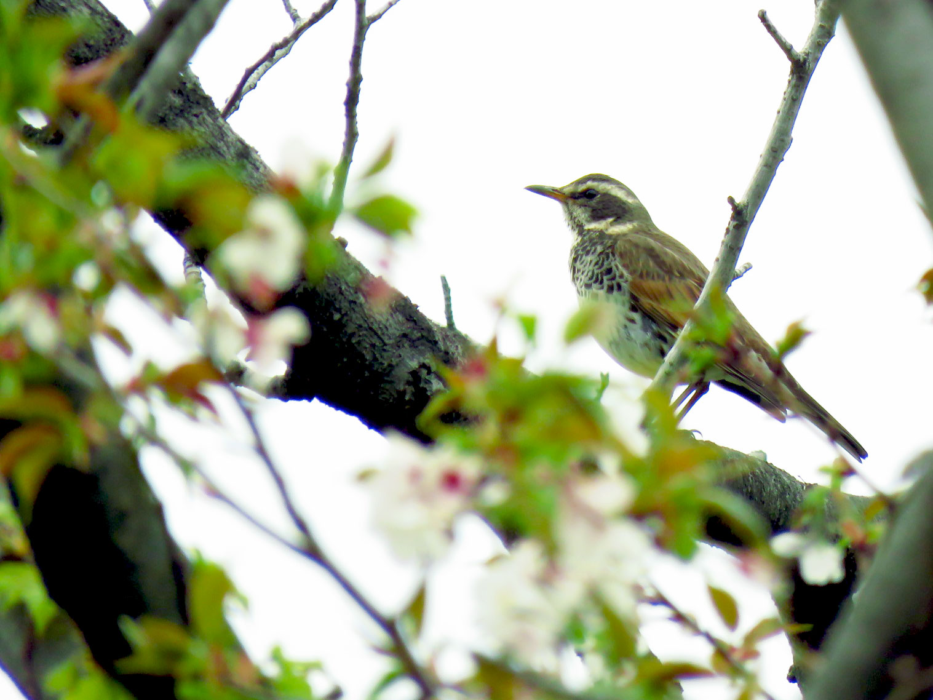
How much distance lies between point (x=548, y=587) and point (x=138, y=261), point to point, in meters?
about 0.211 meters
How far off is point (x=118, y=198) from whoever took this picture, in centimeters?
about 60.7 centimeters
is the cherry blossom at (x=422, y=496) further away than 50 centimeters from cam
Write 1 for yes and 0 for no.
1
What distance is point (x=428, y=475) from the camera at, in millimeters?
about 598 millimeters
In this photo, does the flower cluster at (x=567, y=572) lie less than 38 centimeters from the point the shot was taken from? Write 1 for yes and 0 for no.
0
